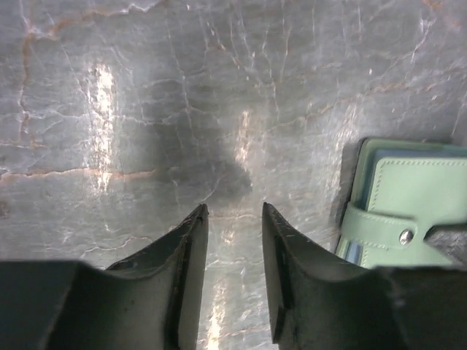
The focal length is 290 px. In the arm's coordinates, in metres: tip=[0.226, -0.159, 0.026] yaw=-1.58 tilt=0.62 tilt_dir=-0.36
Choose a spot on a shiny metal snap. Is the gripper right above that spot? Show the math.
Shiny metal snap: pixel (406, 237)
Going straight down, the gripper lands at: (227, 202)
Gap right in the picture ≈ 0.108 m
Gap up in the picture ≈ -0.026 m
Picture right, in the arm's axes = (cos(yaw), sin(yaw)) = (cos(-1.58), sin(-1.58)) = (-0.009, -1.000)
Picture up, in the arm's axes = (-sin(yaw), cos(yaw)) = (1.000, -0.009)
Move = gap right × picture right + gap up × picture up = 0.108 × (-0.009, -1.000) + (-0.026) × (1.000, -0.009) = (-0.027, -0.108) m
Goal = tip + move = (0.226, -0.159) + (-0.027, -0.108) = (0.199, -0.267) m
Distance to move = √((-0.027)² + (-0.108)²) = 0.111 m
Lined up (within 0.02 m)? 0.111 ≥ 0.02, so no
